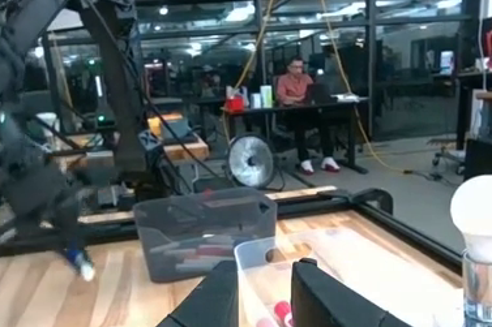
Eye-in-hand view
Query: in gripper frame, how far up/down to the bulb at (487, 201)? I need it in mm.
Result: In the gripper frame, the vertical correction needed to align with the bulb at (487, 201) is 63 millimetres down.
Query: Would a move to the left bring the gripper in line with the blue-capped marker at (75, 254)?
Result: yes
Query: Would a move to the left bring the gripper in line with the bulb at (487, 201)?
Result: no
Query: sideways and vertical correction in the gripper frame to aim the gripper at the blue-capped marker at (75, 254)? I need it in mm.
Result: Move the gripper 192 millimetres left and 164 millimetres down.
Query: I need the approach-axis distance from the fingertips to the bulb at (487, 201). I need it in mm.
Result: 242 millimetres more.
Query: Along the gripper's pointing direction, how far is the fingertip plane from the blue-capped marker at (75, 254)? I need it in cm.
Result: 34.2 centimetres along the approach axis.
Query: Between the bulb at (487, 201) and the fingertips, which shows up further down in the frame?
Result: The fingertips are further down in the frame.
